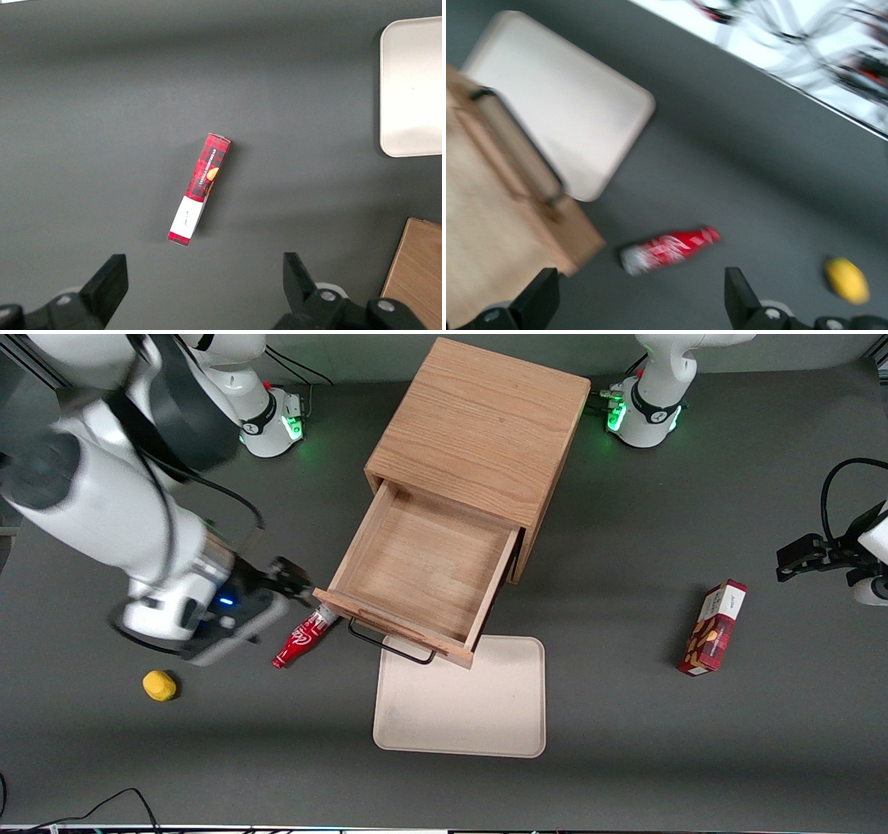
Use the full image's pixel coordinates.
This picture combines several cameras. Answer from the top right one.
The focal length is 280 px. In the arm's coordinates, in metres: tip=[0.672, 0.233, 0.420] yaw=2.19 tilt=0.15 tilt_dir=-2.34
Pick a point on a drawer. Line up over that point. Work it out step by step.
Drawer: pixel (470, 198)
Where the gripper would land: (659, 206)
Gap right in the image ~ -0.226 m
Gap up in the image ~ 0.035 m
Image right, in the arm's axes = (cos(yaw), sin(yaw)) = (cos(2.19), sin(2.19)) = (-0.580, 0.814)
Image up, in the arm's axes = (-sin(yaw), cos(yaw)) = (-0.814, -0.580)
Move = gap right * image right + gap up * image up = -0.226 * (-0.580, 0.814) + 0.035 * (-0.814, -0.580) = (0.103, -0.204) m
Goal = tip + move = (0.672, 0.233) + (0.103, -0.204) = (0.775, 0.029) m
Distance to move = sqrt(0.103**2 + (-0.204)**2) = 0.229 m
Lined up before moving (within 0.02 m)? 0.229 >= 0.02, so no
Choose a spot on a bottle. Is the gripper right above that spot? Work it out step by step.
Bottle: pixel (668, 248)
Where the gripper would land: (659, 206)
Gap right in the image ~ 0.016 m
Gap up in the image ~ -0.080 m
Image right, in the arm's axes = (cos(yaw), sin(yaw)) = (cos(2.19), sin(2.19)) = (-0.580, 0.814)
Image up, in the arm's axes = (-sin(yaw), cos(yaw)) = (-0.814, -0.580)
Move = gap right * image right + gap up * image up = 0.016 * (-0.580, 0.814) + (-0.080) * (-0.814, -0.580) = (0.056, 0.059) m
Goal = tip + move = (0.672, 0.233) + (0.056, 0.059) = (0.728, 0.292) m
Distance to move = sqrt(0.056**2 + 0.059**2) = 0.081 m
Lined up (within 0.02 m)? 0.081 >= 0.02, so no
